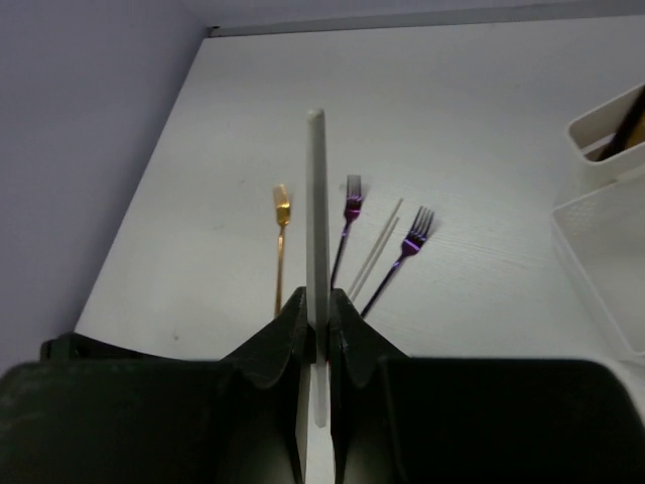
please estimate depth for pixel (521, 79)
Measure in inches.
18.2in
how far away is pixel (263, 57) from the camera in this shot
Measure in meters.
0.724m
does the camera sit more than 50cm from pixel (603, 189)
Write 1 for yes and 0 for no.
0
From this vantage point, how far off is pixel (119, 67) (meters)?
0.758m
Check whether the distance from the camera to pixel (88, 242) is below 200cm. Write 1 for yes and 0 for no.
1
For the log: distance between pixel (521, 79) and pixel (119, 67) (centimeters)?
70.5cm
